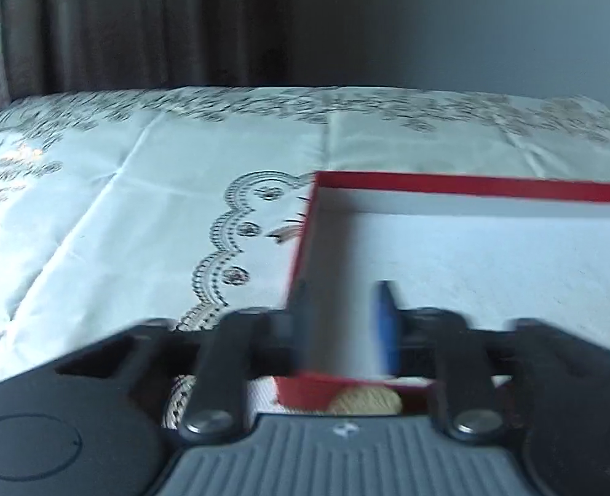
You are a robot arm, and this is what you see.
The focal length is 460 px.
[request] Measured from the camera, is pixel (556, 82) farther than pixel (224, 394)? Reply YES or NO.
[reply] YES
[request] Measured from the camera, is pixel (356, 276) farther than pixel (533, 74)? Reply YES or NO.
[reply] NO
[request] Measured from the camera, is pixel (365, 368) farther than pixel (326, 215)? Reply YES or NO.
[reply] NO
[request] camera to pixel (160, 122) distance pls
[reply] 49.0 cm
